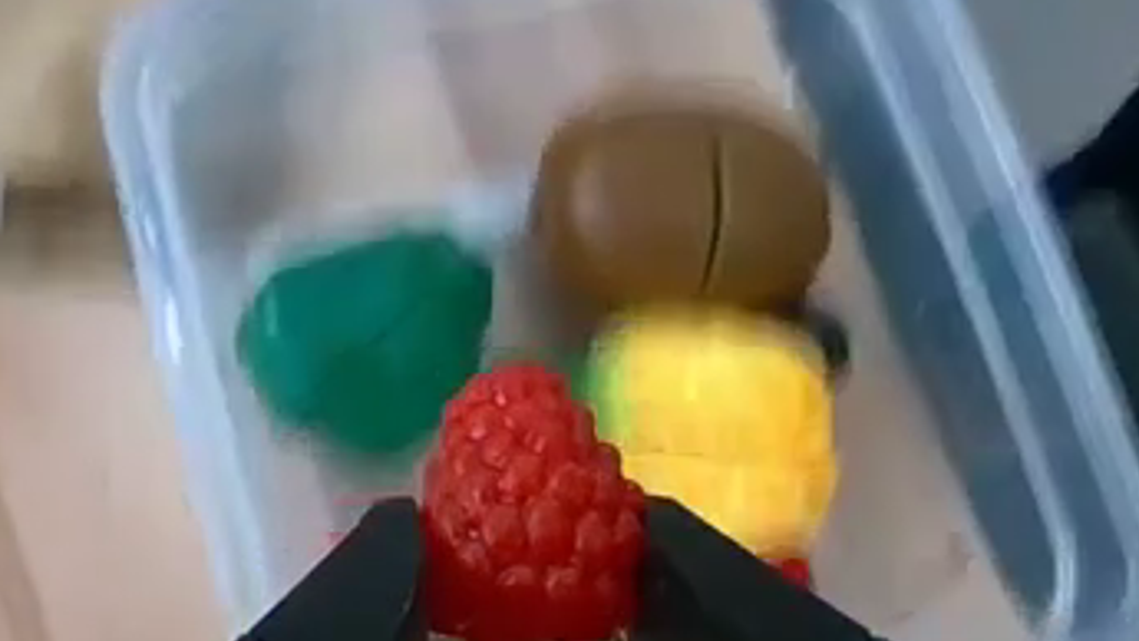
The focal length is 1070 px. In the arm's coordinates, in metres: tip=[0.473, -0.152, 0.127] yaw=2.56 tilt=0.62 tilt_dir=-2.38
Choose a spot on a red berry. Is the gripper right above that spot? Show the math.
Red berry: at (529, 510)
Where the gripper would land: (544, 556)
Offset right in the picture ≈ -0.004 m
Offset up in the picture ≈ 0.003 m
Picture right, in the arm's axes = (cos(yaw), sin(yaw)) = (cos(2.56), sin(2.56)) = (-0.836, 0.549)
Picture up, in the arm's axes = (-sin(yaw), cos(yaw)) = (-0.549, -0.836)
Move = offset right × picture right + offset up × picture up = -0.004 × (-0.836, 0.549) + 0.003 × (-0.549, -0.836) = (0.002, -0.005) m
Goal = tip + move = (0.473, -0.152) + (0.002, -0.005) = (0.475, -0.157) m
Distance to move = √(0.002² + (-0.005)²) = 0.005 m
Lined up (within 0.02 m)? 0.005 < 0.02, so yes
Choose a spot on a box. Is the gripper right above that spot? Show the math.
Box: at (1001, 361)
Where the gripper would land: (544, 556)
Offset right in the picture ≈ 0.120 m
Offset up in the picture ≈ 0.048 m
Picture right, in the arm's axes = (cos(yaw), sin(yaw)) = (cos(2.56), sin(2.56)) = (-0.836, 0.549)
Picture up, in the arm's axes = (-sin(yaw), cos(yaw)) = (-0.549, -0.836)
Move = offset right × picture right + offset up × picture up = 0.120 × (-0.836, 0.549) + 0.048 × (-0.549, -0.836) = (-0.127, 0.026) m
Goal = tip + move = (0.473, -0.152) + (-0.127, 0.026) = (0.346, -0.126) m
Distance to move = √((-0.127)² + 0.026²) = 0.130 m
Lined up (within 0.02 m)? 0.130 ≥ 0.02, so no
